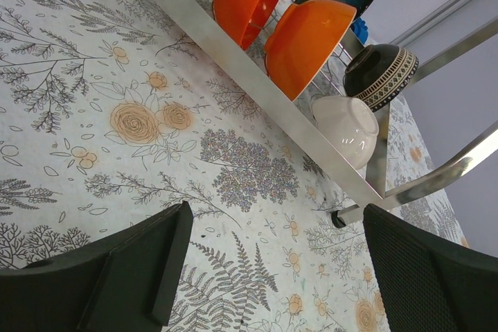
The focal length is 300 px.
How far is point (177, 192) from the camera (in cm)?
25.0
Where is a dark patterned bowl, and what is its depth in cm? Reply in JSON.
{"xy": [380, 69], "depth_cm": 39.5}
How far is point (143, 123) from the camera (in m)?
0.25
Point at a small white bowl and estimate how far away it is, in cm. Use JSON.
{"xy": [348, 126], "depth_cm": 33.2}
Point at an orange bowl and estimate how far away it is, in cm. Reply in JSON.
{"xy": [315, 21], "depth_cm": 27.4}
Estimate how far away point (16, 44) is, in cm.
21.0
